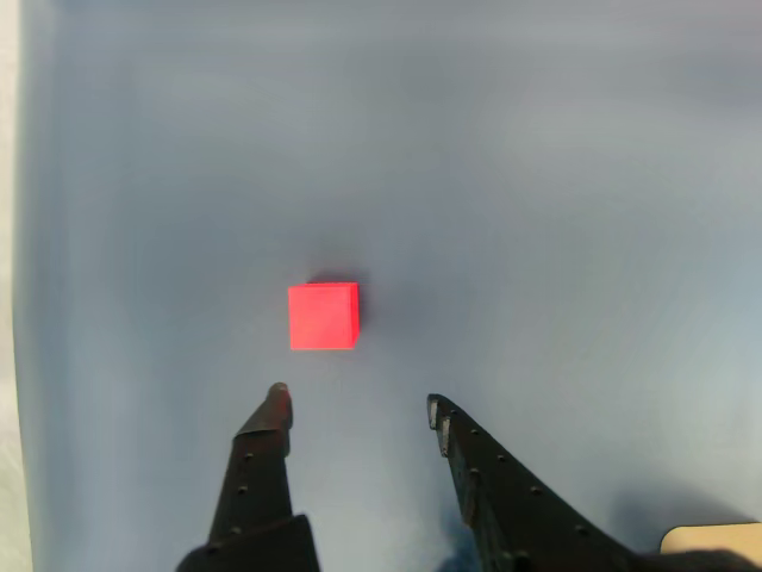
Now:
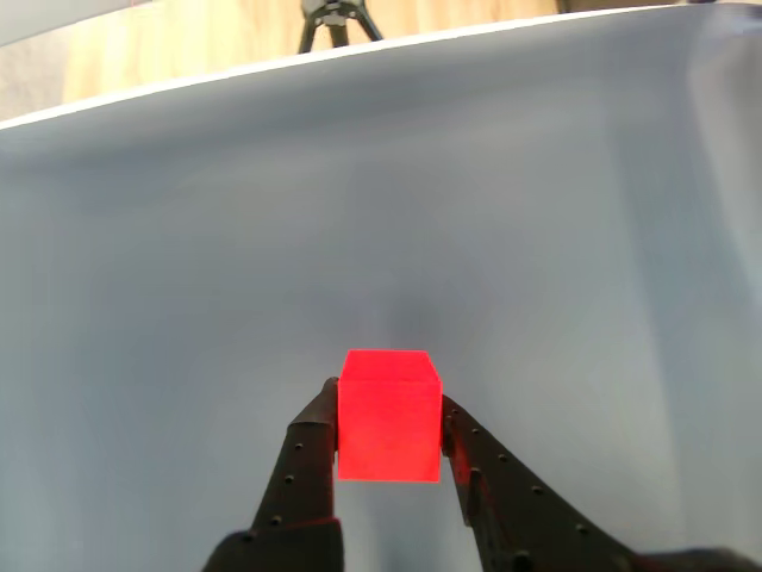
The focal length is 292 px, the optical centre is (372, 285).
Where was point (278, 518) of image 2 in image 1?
on the gripper
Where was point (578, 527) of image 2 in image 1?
on the gripper
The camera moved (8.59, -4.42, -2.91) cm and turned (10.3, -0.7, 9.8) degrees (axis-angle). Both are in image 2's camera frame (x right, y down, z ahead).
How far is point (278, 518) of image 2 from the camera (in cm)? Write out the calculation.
In image 1: it moves with the camera, so can't triangulate
Depth by eye ≈ 6.6 cm
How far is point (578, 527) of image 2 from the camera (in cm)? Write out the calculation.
In image 1: it moves with the camera, so can't triangulate
Depth by eye ≈ 6.3 cm
